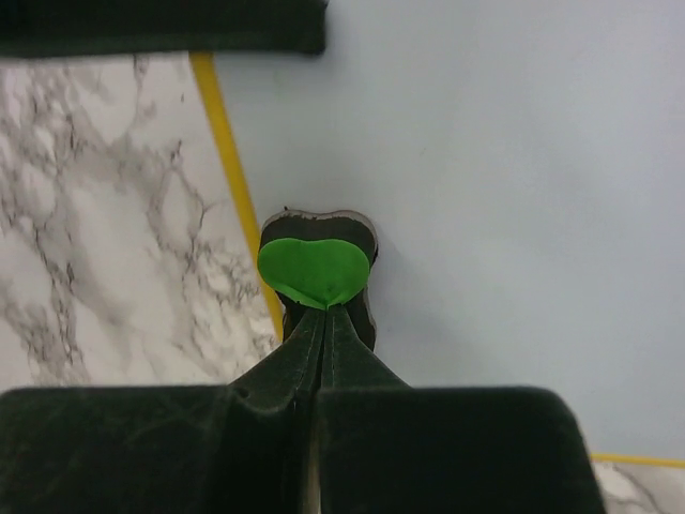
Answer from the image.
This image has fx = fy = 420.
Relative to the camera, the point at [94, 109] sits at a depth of 309 millimeters.
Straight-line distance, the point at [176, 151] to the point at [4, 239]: 147 millimeters.
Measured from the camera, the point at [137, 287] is 293 millimeters away.
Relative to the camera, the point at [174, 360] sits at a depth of 285 millimeters.
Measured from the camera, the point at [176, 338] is 286 millimeters away.
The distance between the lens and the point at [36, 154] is 311 millimeters.
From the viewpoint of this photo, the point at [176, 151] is 298 millimeters away.
